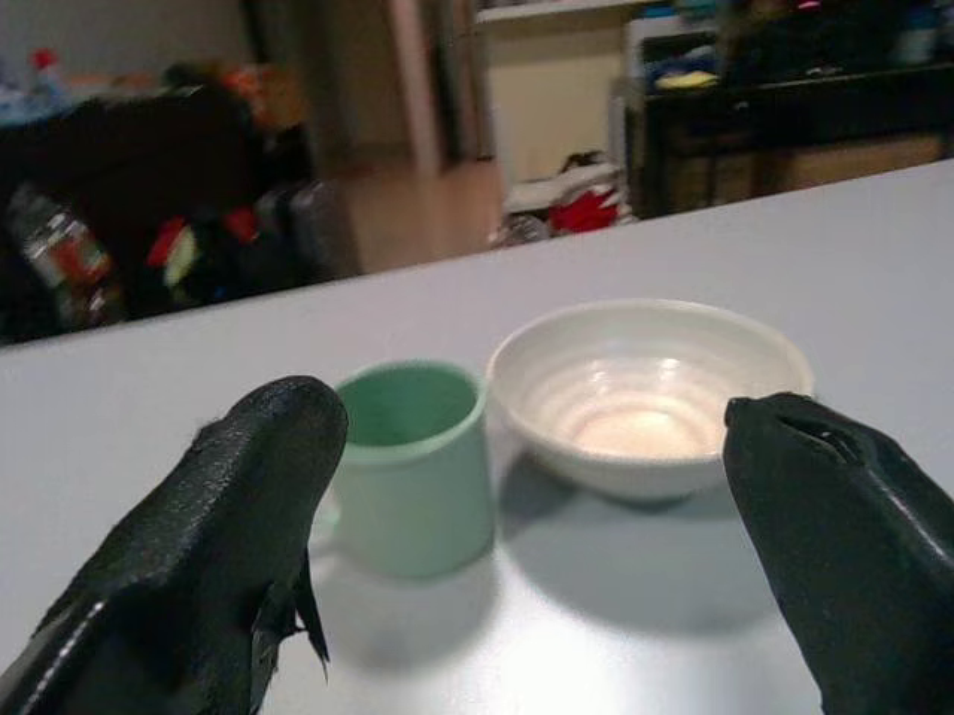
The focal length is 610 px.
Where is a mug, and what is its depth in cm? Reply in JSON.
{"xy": [410, 464], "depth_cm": 25.7}
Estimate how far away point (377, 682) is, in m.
0.247
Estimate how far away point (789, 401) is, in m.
0.091
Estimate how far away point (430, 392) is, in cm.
32.1
